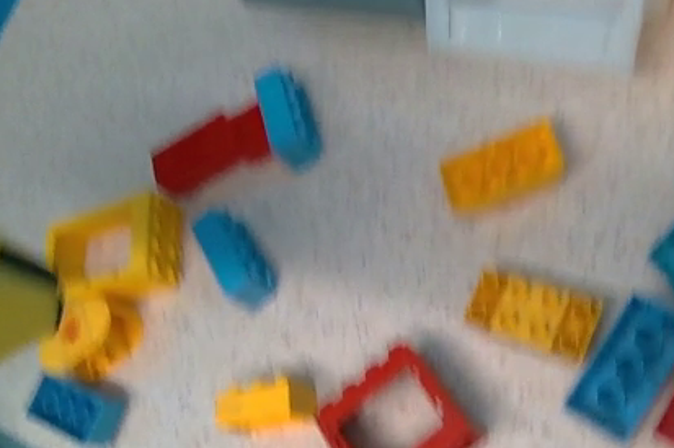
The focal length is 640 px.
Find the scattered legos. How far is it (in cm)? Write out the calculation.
Position in the image: (532, 311)
Edges: (472, 295), (594, 332)
Span in the image = sqrt((594 - 472)^2 + (332 - 295)^2) = 127 px
True span ≈ 6.3 cm
Depth = focal length * true span / span in the image = 640 * 6.3 / 127 = 31.7 cm
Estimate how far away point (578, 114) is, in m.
0.356
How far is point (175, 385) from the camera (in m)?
0.411
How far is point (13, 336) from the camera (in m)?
0.192
